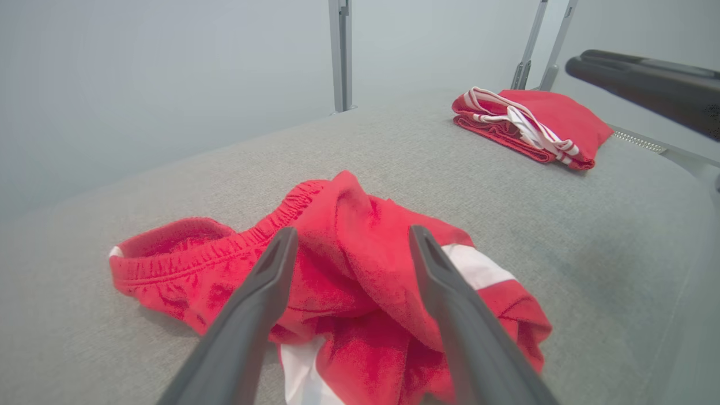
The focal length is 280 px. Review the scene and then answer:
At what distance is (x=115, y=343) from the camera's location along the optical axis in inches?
6.69

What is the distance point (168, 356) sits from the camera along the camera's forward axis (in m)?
0.17

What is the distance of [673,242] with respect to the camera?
27.4 cm

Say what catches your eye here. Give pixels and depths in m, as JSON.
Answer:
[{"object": "garment", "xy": [358, 270], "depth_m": 0.120}]

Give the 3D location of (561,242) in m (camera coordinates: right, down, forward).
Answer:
(0.182, 0.036, 0.257)

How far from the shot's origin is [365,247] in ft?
0.41

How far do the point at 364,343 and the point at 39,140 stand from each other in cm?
64.3

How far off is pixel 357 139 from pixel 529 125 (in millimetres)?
223

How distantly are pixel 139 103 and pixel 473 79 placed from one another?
42.77 inches

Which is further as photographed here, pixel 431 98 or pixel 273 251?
pixel 431 98

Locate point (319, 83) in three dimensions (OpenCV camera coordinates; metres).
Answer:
(-0.107, -0.312, 0.743)

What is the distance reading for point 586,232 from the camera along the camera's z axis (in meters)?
0.27

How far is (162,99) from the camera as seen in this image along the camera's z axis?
537 millimetres

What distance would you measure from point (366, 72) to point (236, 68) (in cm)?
36.7

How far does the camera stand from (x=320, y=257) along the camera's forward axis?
0.13 metres

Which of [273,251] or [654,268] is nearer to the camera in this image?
[273,251]

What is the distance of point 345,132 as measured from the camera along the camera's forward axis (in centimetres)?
40.3
